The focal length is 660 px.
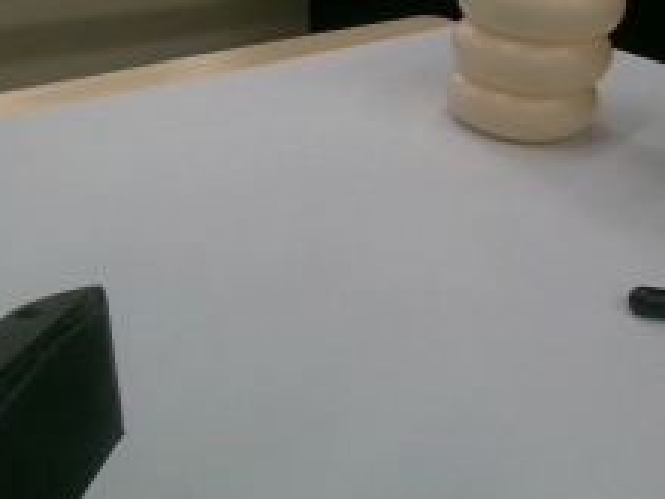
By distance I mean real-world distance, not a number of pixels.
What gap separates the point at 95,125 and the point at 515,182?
0.260 metres

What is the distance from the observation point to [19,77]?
4.905 ft

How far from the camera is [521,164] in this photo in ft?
1.304

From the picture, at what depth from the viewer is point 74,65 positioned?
1.561 m

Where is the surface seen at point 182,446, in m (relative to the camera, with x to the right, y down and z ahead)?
(-0.048, 0.063, 0.211)

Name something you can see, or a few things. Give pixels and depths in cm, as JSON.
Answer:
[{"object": "holder", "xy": [536, 46], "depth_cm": 38.8}]

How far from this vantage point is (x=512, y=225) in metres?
0.337

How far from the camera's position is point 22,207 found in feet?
1.093

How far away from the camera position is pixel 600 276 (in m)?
0.299

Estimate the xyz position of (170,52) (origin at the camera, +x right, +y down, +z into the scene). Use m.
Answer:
(-0.410, -0.501, 1.706)

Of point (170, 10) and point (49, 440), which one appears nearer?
point (49, 440)

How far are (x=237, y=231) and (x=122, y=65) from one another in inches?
57.65

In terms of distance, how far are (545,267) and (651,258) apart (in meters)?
0.057

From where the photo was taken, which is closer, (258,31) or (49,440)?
(49,440)

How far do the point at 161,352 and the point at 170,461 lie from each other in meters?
0.051

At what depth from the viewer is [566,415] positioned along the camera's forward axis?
0.745 ft

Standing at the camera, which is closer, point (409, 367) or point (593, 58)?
point (409, 367)

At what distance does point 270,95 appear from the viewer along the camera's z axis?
477 mm
